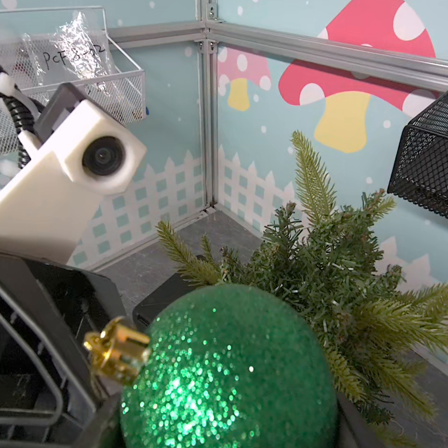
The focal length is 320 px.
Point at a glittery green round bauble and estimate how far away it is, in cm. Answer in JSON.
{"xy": [229, 404], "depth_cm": 7.0}
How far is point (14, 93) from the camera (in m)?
0.159
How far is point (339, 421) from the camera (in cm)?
8.0
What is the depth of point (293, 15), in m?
0.578
